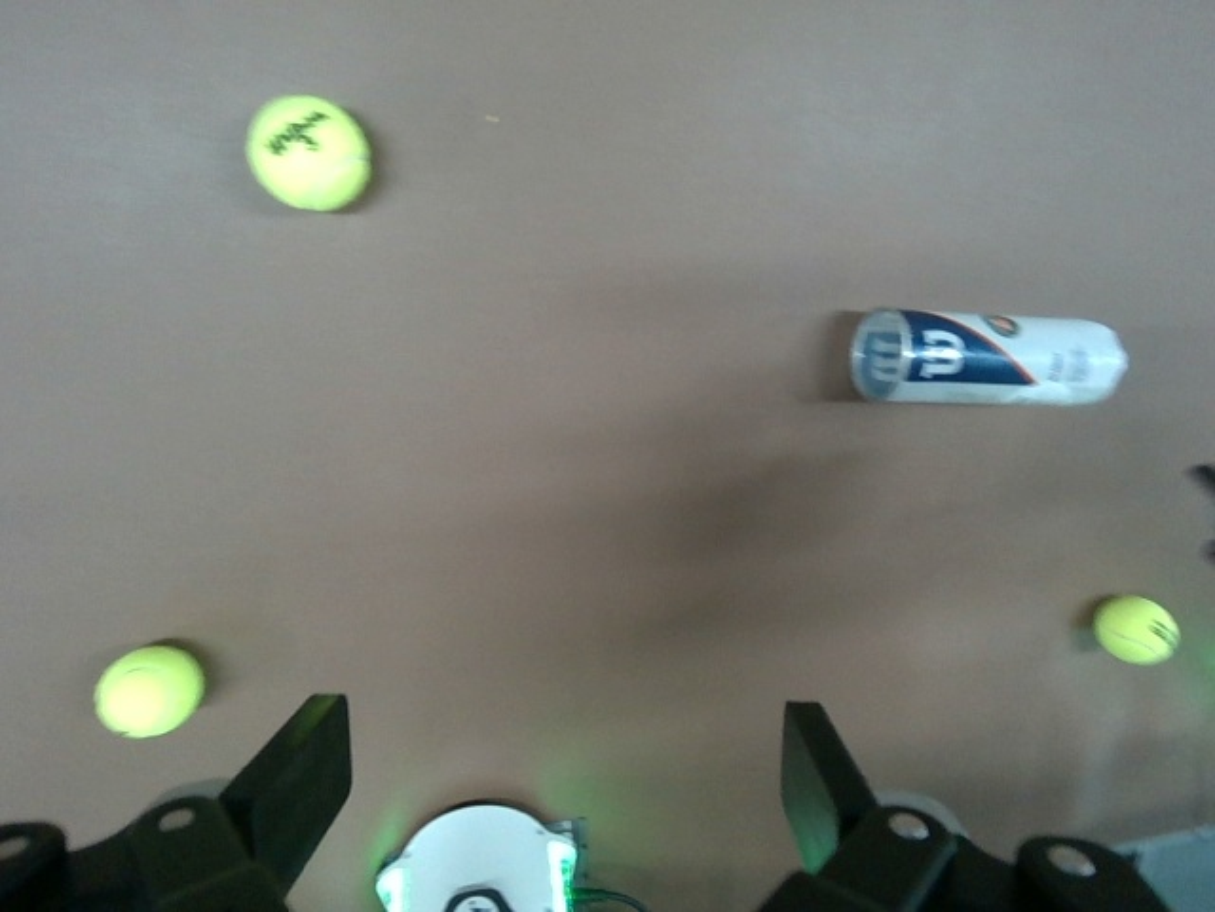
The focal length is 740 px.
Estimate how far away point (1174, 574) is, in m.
0.782
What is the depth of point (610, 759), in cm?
71.3
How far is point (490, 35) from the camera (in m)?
0.498
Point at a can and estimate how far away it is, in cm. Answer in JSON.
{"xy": [988, 358], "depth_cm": 56.6}
